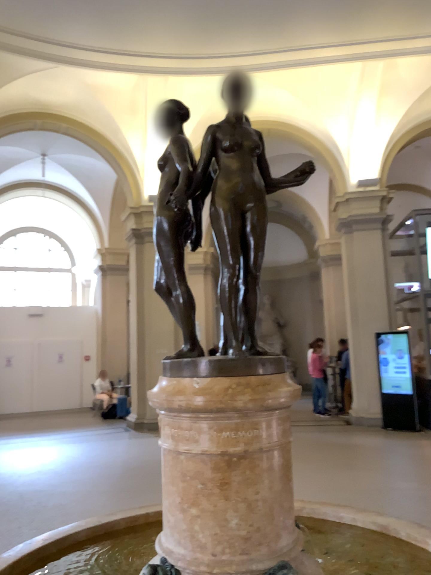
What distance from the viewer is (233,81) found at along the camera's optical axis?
66.1 inches

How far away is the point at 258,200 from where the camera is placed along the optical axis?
5.34ft

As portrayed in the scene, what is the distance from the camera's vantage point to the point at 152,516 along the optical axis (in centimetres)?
242

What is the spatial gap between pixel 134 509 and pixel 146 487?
380 mm

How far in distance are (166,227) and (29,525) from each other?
149 centimetres

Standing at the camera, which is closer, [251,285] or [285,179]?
[251,285]

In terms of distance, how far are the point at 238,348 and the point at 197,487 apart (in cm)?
46

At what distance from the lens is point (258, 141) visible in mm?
1702

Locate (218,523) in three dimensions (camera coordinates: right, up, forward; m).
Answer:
(0.00, -0.71, 1.44)

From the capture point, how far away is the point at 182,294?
1.69m

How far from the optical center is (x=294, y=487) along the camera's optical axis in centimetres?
254

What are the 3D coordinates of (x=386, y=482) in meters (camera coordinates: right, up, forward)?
(0.89, -1.03, 2.52)

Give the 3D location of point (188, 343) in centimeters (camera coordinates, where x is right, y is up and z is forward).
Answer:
(-10, -20, 168)

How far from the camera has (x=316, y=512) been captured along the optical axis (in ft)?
7.72

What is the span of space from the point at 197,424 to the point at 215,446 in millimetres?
86

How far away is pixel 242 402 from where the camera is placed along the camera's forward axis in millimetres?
1457

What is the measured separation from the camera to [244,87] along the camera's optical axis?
168 cm

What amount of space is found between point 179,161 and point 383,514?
5.76 ft

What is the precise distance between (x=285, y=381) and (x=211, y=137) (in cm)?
87
